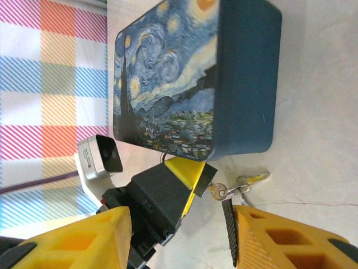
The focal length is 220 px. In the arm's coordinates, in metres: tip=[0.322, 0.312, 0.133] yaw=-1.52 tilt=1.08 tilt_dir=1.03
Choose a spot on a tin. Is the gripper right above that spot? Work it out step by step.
Tin: pixel (224, 73)
Going straight down, the gripper lands at: (319, 187)
Offset right in the picture: about -0.021 m
Offset up in the picture: about 0.076 m
Picture right, in the arm's axes = (cos(yaw), sin(yaw)) = (cos(-1.52), sin(-1.52)) = (0.051, -0.999)
Picture up, in the arm's axes = (-sin(yaw), cos(yaw)) = (0.999, 0.051)
Move = offset right * picture right + offset up * picture up = -0.021 * (0.051, -0.999) + 0.076 * (0.999, 0.051) = (0.075, 0.025) m
Target = tip + move = (0.322, 0.312) + (0.075, 0.025) = (0.397, 0.337) m
Length of the move = sqrt(0.075^2 + 0.025^2) = 0.079 m
Lined up (within 0.02 m)? 0.079 >= 0.02, so no
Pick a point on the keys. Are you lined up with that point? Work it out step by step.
Keys: pixel (241, 185)
Going straight down, the gripper lands at: (319, 187)
Offset right in the picture: about -0.074 m
Offset up in the picture: about -0.008 m
Picture right, in the arm's axes = (cos(yaw), sin(yaw)) = (cos(-1.52), sin(-1.52)) = (0.051, -0.999)
Picture up, in the arm's axes = (-sin(yaw), cos(yaw)) = (0.999, 0.051)
Move = offset right * picture right + offset up * picture up = -0.074 * (0.051, -0.999) + (-0.008) * (0.999, 0.051) = (-0.012, 0.074) m
Target = tip + move = (0.322, 0.312) + (-0.012, 0.074) = (0.310, 0.386) m
Length of the move = sqrt((-0.012)^2 + 0.074^2) = 0.075 m
Lined up (within 0.02 m)? 0.075 >= 0.02, so no
